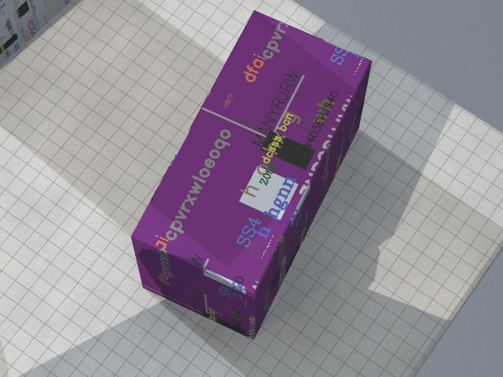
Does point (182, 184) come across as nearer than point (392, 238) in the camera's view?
Yes

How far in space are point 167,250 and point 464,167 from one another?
177 millimetres

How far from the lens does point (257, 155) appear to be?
60.1 cm

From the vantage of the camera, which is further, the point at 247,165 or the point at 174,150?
the point at 174,150

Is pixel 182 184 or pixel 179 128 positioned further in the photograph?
pixel 179 128

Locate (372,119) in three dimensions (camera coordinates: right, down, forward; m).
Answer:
(0.061, -0.035, 0.692)

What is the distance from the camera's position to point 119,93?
0.697 m

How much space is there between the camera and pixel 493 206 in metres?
0.675

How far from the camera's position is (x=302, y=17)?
71.3 cm

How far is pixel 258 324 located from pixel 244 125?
9.9 cm

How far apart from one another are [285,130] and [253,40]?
0.154 feet

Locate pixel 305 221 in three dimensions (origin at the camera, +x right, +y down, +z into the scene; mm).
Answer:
(25, 15, 640)

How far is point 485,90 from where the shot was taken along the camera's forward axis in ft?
5.599

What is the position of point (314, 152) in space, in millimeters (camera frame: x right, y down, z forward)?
(28, -16, 601)

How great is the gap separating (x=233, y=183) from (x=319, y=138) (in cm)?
4.3

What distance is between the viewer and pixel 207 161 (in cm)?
60.0

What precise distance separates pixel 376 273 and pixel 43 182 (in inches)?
6.70

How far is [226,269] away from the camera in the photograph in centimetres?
58.2

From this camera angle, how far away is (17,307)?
656 millimetres

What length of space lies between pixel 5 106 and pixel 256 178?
164mm

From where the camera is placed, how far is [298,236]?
0.640 m
